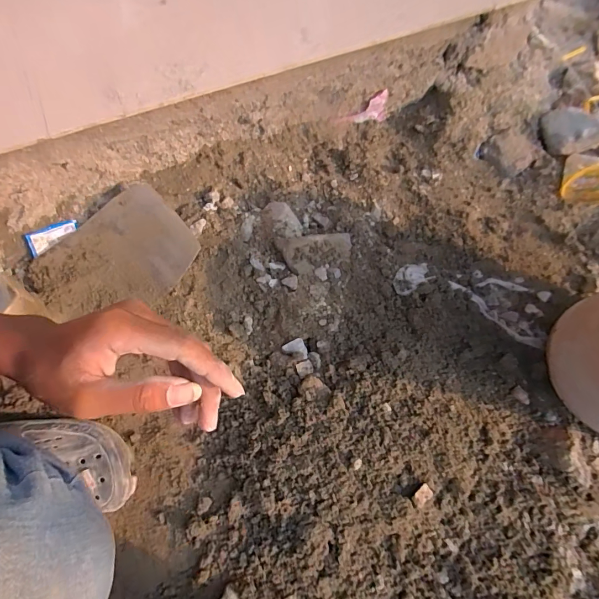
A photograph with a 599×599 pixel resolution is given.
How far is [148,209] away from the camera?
1.801 ft

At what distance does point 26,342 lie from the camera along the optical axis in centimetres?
24.0

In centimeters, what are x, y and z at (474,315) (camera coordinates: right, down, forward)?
(24.2, 2.1, 55.7)

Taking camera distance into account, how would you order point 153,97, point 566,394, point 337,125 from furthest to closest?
point 337,125 → point 566,394 → point 153,97

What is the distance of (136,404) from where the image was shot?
229mm

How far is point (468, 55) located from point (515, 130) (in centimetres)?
14.6

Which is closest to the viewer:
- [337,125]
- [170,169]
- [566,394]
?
[566,394]

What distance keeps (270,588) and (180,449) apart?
0.630ft

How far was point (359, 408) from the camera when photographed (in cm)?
50.7

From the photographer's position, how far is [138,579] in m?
0.46

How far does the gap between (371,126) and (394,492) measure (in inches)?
22.31

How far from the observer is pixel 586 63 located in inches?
26.89

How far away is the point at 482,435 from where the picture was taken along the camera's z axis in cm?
52.2

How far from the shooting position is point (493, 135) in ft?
2.13

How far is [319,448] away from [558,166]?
0.58 meters

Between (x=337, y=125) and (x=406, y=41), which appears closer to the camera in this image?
(x=406, y=41)

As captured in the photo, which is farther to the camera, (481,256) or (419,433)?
(481,256)

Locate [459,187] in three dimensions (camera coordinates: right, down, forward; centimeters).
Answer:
(26.0, -18.5, 64.7)

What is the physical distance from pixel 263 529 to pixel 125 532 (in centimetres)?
17.6

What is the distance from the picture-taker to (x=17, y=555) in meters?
0.14

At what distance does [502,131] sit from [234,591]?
2.504 feet

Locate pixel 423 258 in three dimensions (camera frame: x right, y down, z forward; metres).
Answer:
(0.187, -0.064, 0.601)
